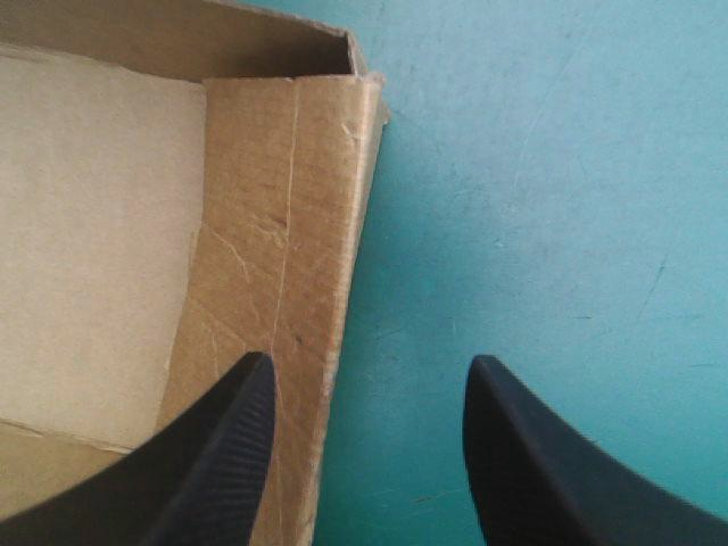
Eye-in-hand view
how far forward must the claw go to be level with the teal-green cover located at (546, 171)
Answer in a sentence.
Measured along the approach axis, the fingertips are short of the teal-green cover located at (546, 171) by 0.135 m.
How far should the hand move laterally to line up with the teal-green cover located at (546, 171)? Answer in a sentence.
The TCP must translate sideways to align with the teal-green cover located at (546, 171), by 0.077 m right.
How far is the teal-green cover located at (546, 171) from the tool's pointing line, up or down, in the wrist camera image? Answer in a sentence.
Viewed through the wrist-mounted camera, the teal-green cover located at (546, 171) is displaced vertically from the gripper's boresight by 0.018 m up.
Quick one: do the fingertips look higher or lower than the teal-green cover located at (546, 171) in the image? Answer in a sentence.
The fingertips are lower in the image.
